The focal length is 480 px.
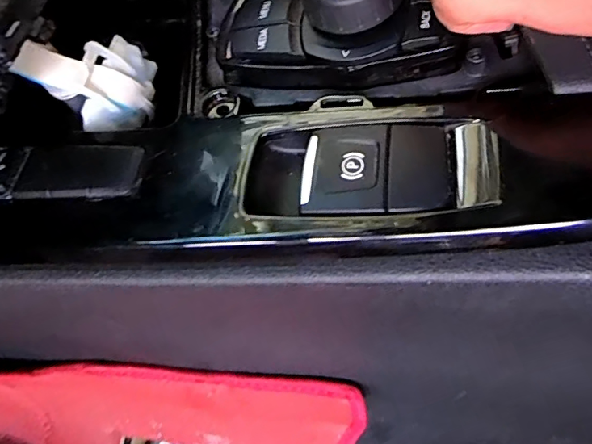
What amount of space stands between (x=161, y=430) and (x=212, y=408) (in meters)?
0.048

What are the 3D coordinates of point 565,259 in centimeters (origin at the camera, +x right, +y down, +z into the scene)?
(8.8, 1.2, 14.8)

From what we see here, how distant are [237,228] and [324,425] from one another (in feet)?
0.582

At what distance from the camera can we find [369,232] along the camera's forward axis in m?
0.159

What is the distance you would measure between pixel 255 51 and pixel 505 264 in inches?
5.20

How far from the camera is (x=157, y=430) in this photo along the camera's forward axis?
347 mm

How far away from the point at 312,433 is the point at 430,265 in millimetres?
187

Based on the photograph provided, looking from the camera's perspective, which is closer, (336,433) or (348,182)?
(348,182)

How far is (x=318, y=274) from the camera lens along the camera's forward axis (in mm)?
174

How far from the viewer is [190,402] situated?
0.322m

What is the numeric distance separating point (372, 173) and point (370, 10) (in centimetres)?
6.5

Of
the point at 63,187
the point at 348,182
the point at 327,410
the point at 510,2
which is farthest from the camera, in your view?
the point at 327,410

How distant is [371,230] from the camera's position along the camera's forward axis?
15.9cm

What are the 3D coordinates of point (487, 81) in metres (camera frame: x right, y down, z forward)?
(0.076, -0.056, 0.178)

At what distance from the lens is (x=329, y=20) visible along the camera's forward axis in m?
0.182

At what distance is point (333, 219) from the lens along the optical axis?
0.541 ft

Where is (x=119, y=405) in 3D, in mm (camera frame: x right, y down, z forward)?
(-112, 118, 346)

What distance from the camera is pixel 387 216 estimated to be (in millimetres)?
159

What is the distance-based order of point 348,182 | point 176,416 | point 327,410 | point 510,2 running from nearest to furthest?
point 510,2 → point 348,182 → point 327,410 → point 176,416

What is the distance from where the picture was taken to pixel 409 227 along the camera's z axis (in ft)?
0.509

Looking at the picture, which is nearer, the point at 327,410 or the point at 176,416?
the point at 327,410

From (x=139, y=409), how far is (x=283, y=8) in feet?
0.883

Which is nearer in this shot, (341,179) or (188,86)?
(341,179)
